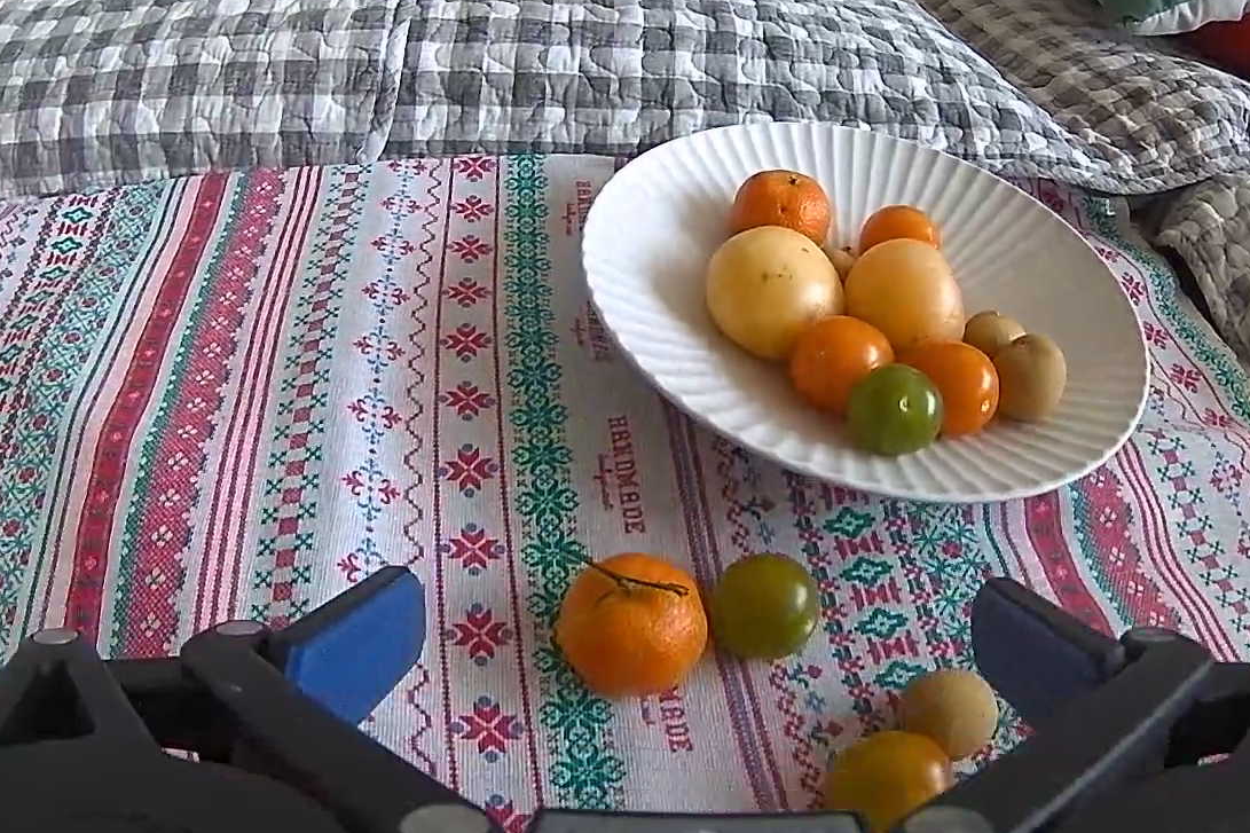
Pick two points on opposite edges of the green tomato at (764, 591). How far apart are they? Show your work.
Real span ≈ 3.0 cm
Edge pixels: (764, 553), (764, 661)
Span in the image = 661 − 553 = 108 px
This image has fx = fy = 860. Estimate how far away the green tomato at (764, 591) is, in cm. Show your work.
Distance from the camera = focal length × real span ÷ span in the image = 860 × 3.0 ÷ 108 = 23.9 cm
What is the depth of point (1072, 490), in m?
0.276
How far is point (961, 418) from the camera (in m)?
0.260
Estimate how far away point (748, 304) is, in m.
0.283
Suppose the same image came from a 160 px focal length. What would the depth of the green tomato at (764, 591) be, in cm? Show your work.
Distance from the camera = focal length × real span ÷ span in the image = 160 × 3.0 ÷ 108 = 4.4 cm
